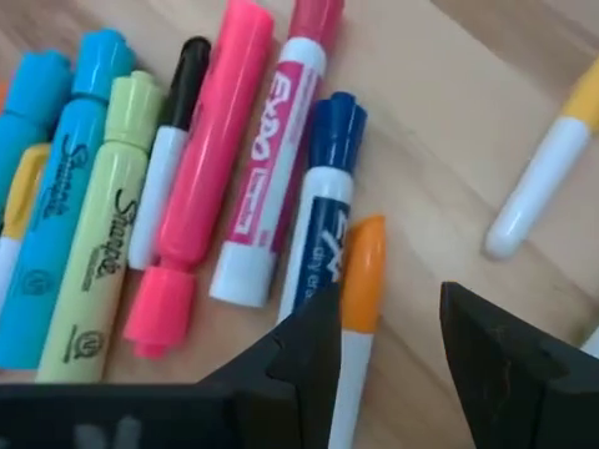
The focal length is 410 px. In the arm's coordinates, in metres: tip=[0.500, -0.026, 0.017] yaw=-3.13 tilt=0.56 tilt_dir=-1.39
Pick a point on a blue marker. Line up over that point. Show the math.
Blue marker: pixel (105, 62)
Going straight down, the gripper lands at: (392, 297)
Gap right in the picture ≈ -0.105 m
Gap up in the picture ≈ 0.085 m
Picture right, in the arm's axes = (cos(yaw), sin(yaw)) = (cos(-3.13), sin(-3.13)) = (-1.000, -0.012)
Picture up, in the arm's axes = (-sin(yaw), cos(yaw)) = (0.012, -1.000)
Move = gap right * picture right + gap up * picture up = -0.105 * (-1.000, -0.012) + 0.085 * (0.012, -1.000) = (0.106, -0.084) m
New position = tip + move = (0.500, -0.026) + (0.106, -0.084) = (0.606, -0.110) m
Length of the move = sqrt(0.106^2 + (-0.084)^2) = 0.135 m
Already lined up (within 0.02 m)? 0.135 >= 0.02, so no
